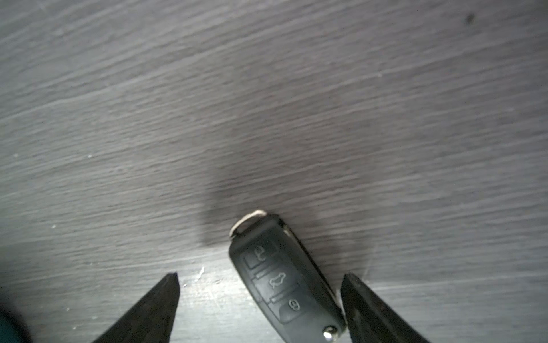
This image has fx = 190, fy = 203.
Q: How far is the key seen at 278,282 from the end of the gripper fingers? Report lengths in mm. No need to be exact. Answer in a sentence.
A: The gap between the jaw tips and the key seen at 278,282 is about 8 millimetres.
